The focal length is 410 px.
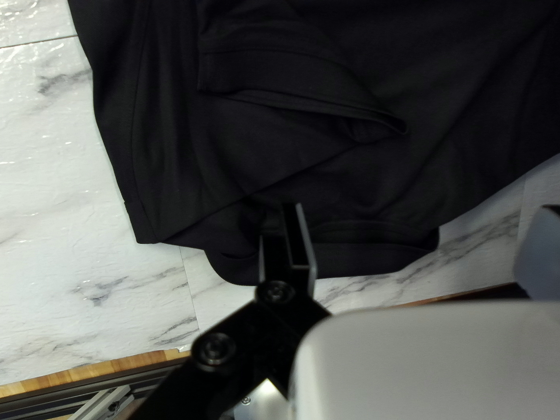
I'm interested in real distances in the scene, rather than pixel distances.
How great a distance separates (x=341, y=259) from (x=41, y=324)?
26.1 cm

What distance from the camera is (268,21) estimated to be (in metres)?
0.277

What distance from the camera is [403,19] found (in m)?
0.304

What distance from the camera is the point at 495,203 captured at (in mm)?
386

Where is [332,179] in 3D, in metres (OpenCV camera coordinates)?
(0.041, -0.024, 0.329)

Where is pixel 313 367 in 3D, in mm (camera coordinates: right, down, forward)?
(6, 27, 72)

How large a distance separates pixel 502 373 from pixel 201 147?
23.9 centimetres

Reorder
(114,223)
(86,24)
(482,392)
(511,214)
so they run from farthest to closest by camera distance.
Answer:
1. (511,214)
2. (114,223)
3. (86,24)
4. (482,392)

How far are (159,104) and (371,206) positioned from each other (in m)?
0.187

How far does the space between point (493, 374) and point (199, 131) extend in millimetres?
243

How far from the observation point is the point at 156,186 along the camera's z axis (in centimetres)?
28.3

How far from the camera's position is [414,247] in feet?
1.136

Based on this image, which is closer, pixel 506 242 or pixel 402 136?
pixel 402 136

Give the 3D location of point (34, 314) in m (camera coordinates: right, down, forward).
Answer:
(-0.209, 0.090, 0.331)

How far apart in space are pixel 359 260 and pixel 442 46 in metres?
0.171

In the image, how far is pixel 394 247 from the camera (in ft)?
1.120

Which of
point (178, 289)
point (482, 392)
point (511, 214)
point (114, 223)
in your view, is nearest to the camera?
point (482, 392)

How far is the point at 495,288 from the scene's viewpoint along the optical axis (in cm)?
42.7

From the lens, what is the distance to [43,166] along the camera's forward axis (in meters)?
0.288

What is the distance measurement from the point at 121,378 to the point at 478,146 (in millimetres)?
374

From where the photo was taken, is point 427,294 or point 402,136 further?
point 427,294

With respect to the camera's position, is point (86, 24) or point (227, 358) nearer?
point (227, 358)

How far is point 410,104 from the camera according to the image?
32.2cm
